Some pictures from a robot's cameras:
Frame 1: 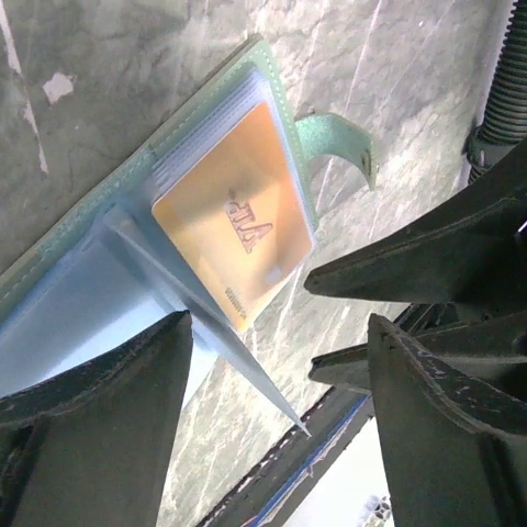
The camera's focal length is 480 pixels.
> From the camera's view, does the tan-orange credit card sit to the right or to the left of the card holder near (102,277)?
right
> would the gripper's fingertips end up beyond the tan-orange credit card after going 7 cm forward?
Yes
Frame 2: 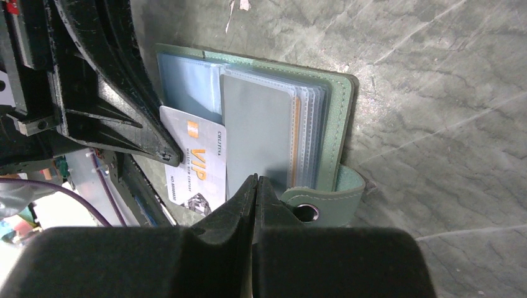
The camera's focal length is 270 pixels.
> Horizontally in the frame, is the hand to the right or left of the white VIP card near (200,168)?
right
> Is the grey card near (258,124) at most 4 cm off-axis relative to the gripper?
Yes
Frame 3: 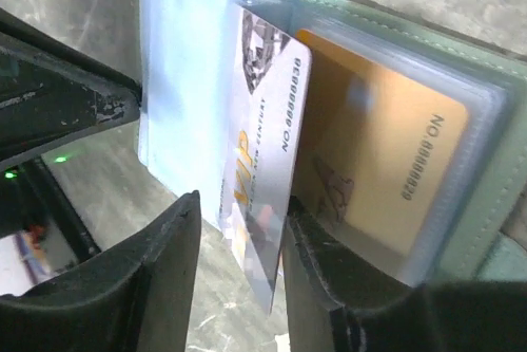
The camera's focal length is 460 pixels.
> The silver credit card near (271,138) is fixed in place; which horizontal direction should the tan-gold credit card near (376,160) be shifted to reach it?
left
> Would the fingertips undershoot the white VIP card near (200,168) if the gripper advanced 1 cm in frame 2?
Yes
